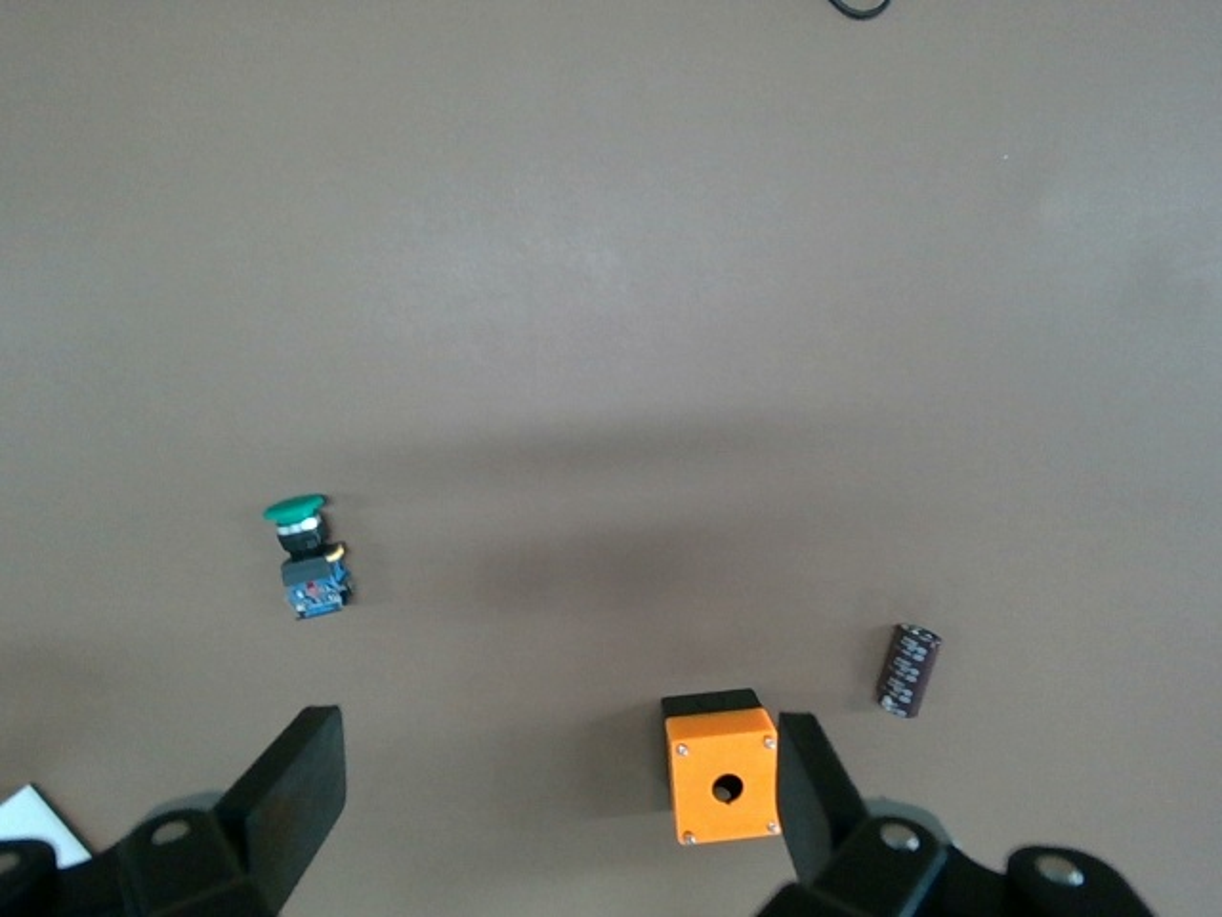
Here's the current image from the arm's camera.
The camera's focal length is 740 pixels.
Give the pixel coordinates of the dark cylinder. [911, 669]
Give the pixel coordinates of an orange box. [724, 780]
